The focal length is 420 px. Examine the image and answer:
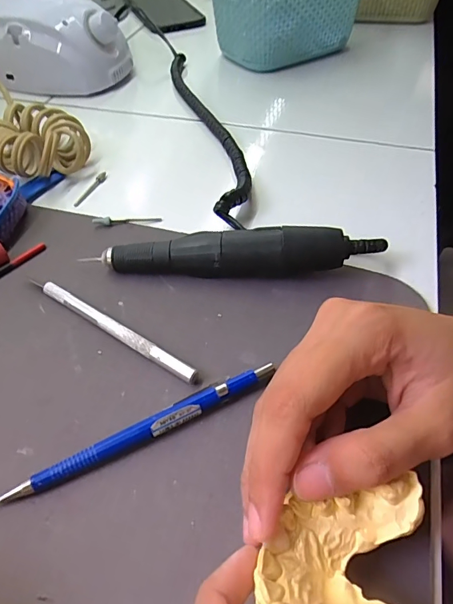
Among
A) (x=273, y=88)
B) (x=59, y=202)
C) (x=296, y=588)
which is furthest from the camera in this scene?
(x=273, y=88)

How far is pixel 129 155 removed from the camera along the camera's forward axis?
48.8 centimetres

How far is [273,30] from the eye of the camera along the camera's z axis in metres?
0.441

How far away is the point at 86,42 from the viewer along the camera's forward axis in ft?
1.386

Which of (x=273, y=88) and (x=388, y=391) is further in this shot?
(x=273, y=88)

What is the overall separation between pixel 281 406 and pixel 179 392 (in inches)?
3.46

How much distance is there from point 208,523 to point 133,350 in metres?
0.095

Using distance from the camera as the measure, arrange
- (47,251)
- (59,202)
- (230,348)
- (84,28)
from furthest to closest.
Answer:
(84,28)
(59,202)
(47,251)
(230,348)

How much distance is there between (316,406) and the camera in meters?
0.139

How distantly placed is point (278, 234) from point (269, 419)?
0.437 ft

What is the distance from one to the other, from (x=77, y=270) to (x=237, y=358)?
4.78 inches

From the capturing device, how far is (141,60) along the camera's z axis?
57.5 cm

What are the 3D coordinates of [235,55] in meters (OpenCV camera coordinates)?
(0.011, -0.289, 0.486)

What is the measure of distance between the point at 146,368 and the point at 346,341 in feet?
0.382

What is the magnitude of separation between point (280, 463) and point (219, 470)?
2.41 inches

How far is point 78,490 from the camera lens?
0.185 meters

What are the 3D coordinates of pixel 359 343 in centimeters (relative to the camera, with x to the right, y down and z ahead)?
(4.7, 1.5, 14.7)

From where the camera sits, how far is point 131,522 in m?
0.176

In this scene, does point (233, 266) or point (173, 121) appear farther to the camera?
point (173, 121)

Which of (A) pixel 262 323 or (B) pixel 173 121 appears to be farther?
(B) pixel 173 121

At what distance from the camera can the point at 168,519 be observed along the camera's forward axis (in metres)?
0.177

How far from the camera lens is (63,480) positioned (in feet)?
0.608

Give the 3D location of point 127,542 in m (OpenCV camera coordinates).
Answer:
(-0.041, 0.098, 0.172)
